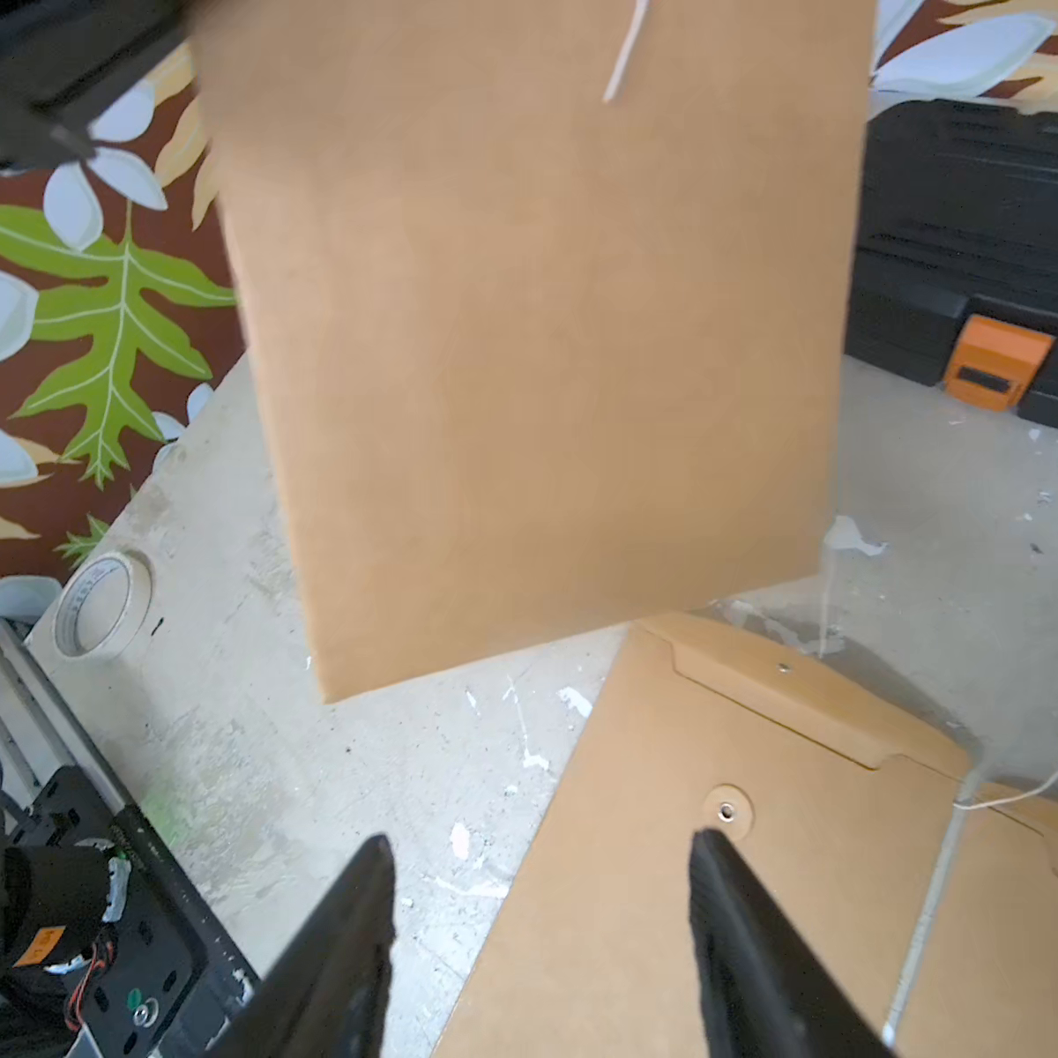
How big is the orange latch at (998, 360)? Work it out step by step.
Real span ≈ 4.8 cm
Endpoints: (983, 407), (1010, 325)
Span in pixels = √((1010 - 983)² + (407 - 325)²) = 86 px
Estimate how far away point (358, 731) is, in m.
0.395
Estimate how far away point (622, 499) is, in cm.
17.7
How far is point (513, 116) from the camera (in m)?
0.136
